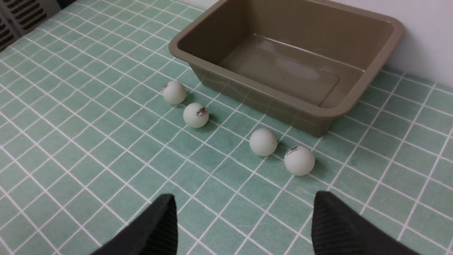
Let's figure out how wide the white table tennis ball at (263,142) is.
3.4 cm
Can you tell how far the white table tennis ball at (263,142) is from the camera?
38.9 cm
